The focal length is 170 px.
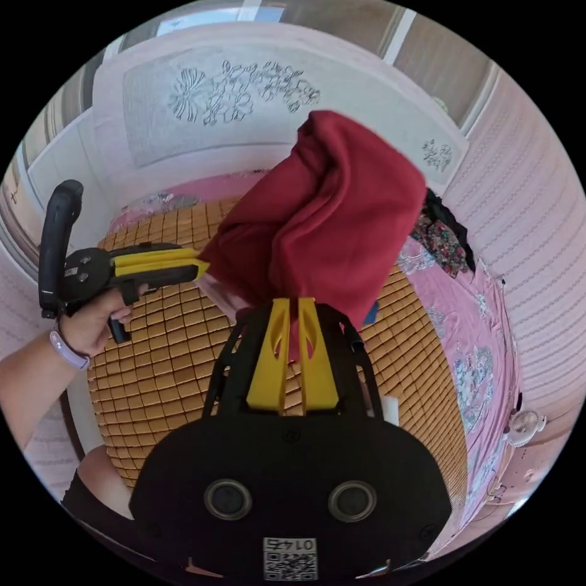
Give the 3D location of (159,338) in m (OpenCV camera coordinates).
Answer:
(-0.219, 0.074, 0.227)

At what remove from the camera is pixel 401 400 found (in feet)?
0.851

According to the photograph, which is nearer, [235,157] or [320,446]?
[320,446]

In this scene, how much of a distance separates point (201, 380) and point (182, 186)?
0.497 meters

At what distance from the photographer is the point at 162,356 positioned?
21.7cm

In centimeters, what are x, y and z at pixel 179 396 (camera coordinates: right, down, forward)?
(-17.0, 15.4, 19.8)

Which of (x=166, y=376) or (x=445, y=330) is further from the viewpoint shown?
(x=445, y=330)

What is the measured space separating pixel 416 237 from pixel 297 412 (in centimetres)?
62.1

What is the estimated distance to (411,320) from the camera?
0.345 metres

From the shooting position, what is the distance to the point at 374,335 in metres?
0.308

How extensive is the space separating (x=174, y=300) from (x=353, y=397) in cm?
30.6

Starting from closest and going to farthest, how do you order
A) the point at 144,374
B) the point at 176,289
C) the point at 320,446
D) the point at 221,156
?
the point at 320,446 < the point at 144,374 < the point at 176,289 < the point at 221,156

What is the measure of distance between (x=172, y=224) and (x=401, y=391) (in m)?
0.606

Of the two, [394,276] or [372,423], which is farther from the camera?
[394,276]

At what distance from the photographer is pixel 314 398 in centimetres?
5.9

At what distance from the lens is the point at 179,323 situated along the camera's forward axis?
0.246m

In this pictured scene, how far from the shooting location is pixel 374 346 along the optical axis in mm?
297

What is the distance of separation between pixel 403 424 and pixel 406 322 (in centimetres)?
21.8

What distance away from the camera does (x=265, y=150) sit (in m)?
0.400

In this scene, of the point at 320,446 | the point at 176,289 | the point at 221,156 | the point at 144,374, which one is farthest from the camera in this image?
the point at 221,156

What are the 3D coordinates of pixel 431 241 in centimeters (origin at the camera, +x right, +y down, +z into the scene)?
(49.2, -18.7, 48.3)

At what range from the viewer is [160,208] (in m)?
0.340

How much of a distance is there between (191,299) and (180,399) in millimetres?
164
